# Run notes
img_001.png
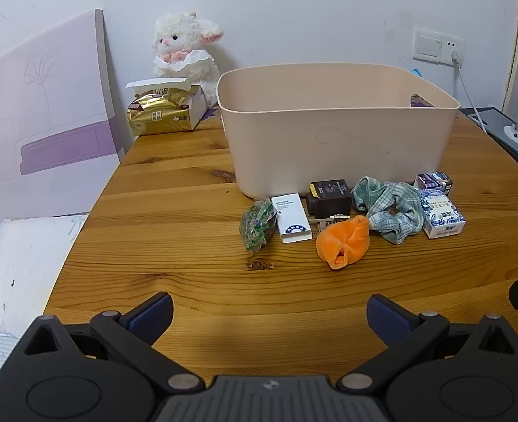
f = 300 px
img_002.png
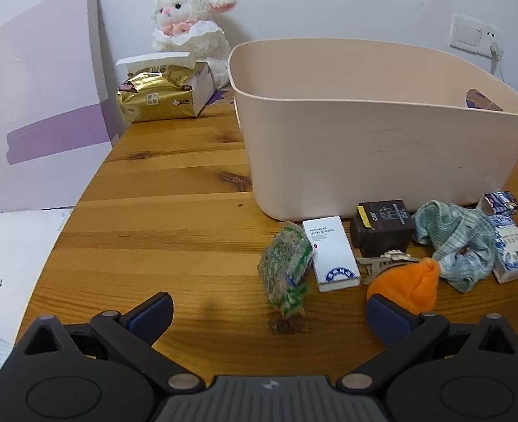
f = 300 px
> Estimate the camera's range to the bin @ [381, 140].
7.0 inches
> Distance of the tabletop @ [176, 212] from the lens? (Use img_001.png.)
13.7 inches
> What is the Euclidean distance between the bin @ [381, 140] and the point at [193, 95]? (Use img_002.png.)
12.1 inches
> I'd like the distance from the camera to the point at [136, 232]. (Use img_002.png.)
10.2 inches
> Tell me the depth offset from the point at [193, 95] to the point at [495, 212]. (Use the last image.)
-7.4 inches
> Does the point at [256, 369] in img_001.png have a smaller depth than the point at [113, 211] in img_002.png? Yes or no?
yes
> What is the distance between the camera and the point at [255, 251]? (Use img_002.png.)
9.1 inches
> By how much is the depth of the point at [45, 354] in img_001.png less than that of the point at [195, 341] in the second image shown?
4.9 inches
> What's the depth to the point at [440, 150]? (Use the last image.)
7.3 inches
